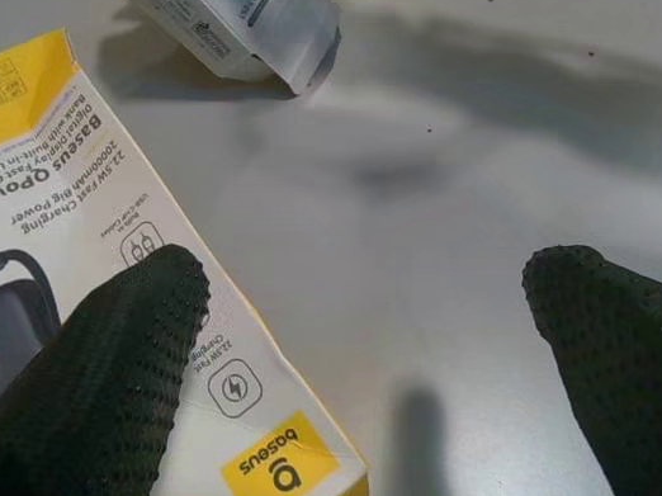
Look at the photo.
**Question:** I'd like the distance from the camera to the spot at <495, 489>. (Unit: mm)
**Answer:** 142 mm or so.

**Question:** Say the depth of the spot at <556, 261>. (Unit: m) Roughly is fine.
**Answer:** I'd estimate 0.09 m.

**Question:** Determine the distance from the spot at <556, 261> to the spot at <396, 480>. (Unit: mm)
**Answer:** 82 mm

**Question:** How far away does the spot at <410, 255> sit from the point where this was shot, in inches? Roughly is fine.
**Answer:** 7 in.

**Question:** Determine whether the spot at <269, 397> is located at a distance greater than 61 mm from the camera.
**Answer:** Yes

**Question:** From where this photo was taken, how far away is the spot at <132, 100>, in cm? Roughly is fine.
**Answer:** About 23 cm from the camera.

